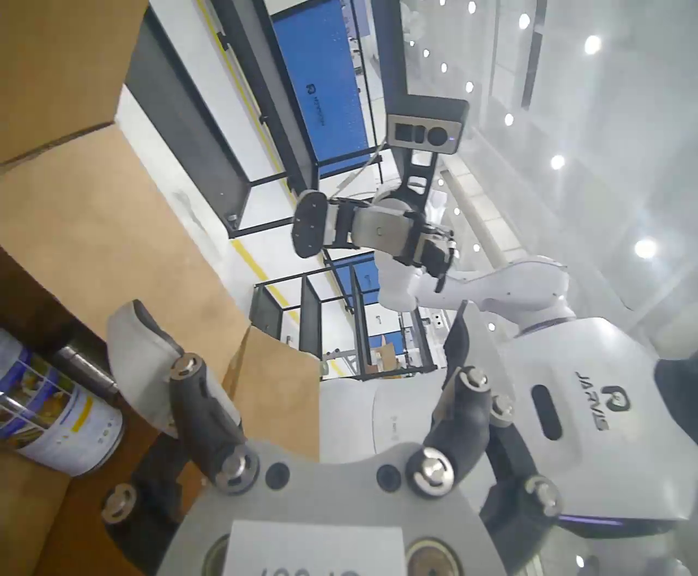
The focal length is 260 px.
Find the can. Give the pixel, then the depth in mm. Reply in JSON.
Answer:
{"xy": [54, 414], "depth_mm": 174}

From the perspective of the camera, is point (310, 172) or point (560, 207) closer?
point (310, 172)

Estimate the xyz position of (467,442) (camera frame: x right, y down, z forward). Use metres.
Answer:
(0.035, 0.039, 0.066)

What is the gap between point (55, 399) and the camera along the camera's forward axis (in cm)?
17.7

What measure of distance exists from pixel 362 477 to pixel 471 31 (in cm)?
670.6

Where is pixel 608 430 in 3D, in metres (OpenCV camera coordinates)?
(0.321, 0.160, 0.275)

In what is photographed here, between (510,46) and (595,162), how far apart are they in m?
2.392

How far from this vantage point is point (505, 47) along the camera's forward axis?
159.33 inches

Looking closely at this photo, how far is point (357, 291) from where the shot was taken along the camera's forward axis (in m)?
1.746

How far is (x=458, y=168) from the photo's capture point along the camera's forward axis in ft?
18.309

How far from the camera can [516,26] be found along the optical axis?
369.9 centimetres

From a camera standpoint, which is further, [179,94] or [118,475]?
[179,94]

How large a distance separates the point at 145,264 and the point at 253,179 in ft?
8.408

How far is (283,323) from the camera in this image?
222.2 centimetres

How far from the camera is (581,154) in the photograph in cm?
381.4

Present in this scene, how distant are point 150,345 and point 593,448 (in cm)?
44.1

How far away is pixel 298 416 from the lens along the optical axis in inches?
11.56

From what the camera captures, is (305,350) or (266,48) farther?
(305,350)
